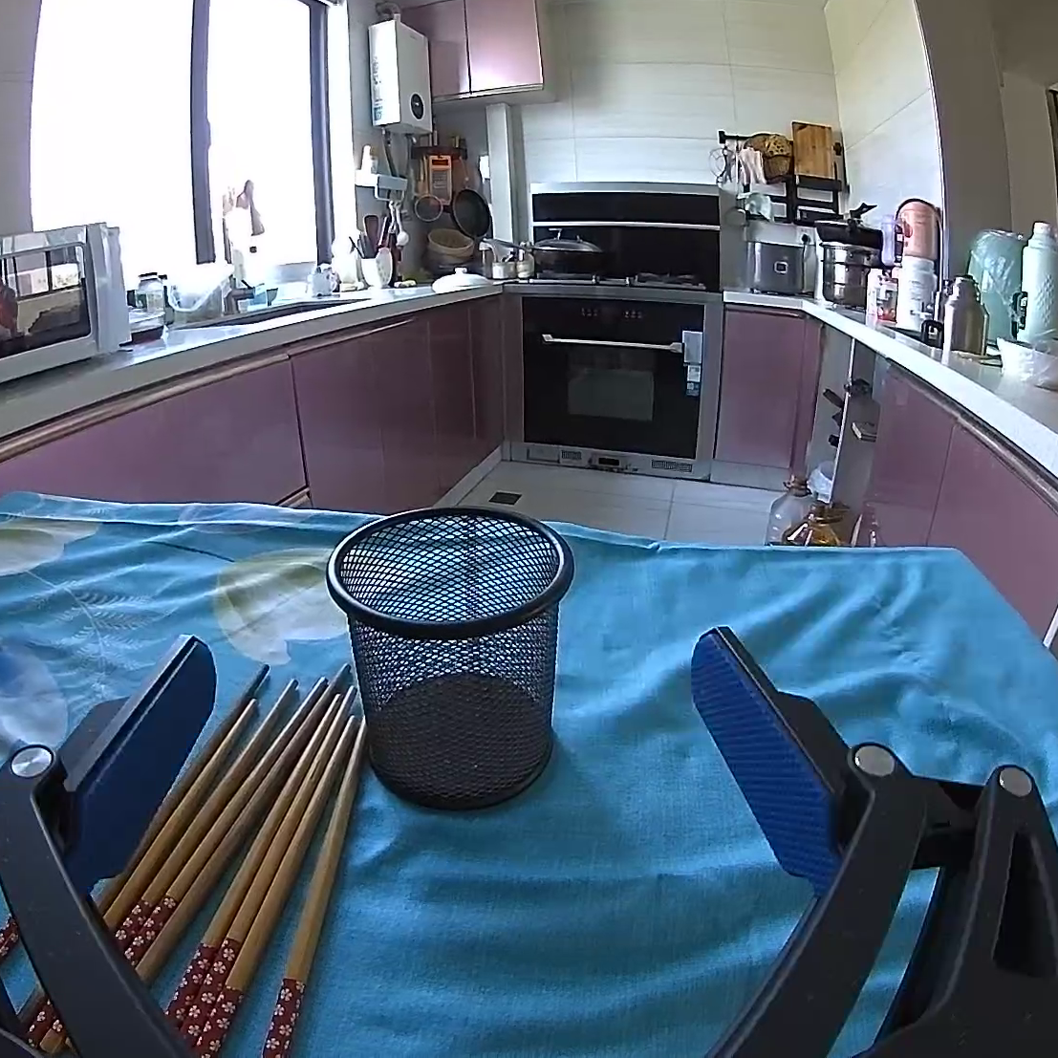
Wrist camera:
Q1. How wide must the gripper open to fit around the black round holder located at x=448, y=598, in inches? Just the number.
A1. 2.9

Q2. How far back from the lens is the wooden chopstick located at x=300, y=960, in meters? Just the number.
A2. 0.141

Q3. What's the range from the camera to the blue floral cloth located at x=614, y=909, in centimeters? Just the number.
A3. 15.7

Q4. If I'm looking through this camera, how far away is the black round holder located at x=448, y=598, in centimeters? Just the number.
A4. 23.5

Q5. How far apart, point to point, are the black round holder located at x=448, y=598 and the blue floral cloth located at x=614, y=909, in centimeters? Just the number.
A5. 13.9

